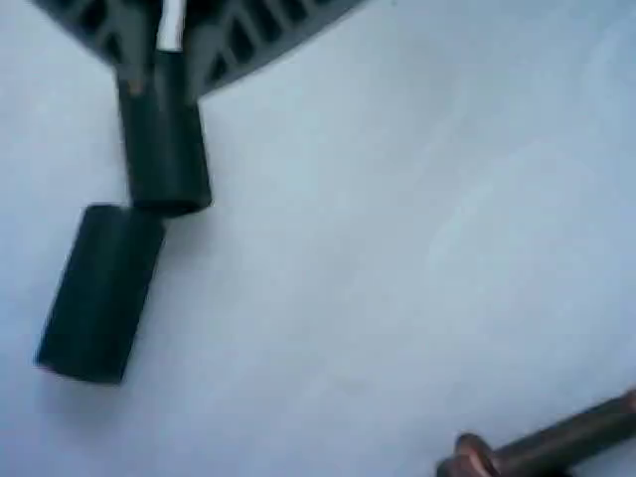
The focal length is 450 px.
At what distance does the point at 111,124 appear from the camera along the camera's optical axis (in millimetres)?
232

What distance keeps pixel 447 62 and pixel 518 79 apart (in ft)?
0.12

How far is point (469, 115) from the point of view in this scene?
23.6cm

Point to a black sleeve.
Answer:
(163,138)

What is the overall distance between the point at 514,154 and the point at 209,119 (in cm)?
15.9

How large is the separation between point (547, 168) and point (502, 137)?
2.9cm

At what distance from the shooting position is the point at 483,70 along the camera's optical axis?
231mm

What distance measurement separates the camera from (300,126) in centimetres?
23.3

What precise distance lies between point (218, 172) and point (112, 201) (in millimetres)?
57

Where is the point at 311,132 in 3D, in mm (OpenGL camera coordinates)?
(0, 51, -235)

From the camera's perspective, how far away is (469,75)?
23.2 cm

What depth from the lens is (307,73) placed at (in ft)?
0.74

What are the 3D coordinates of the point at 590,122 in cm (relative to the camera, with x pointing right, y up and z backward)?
(14.5, 5.7, -23.6)

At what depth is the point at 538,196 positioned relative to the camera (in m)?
0.24

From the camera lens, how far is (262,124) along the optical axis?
231mm
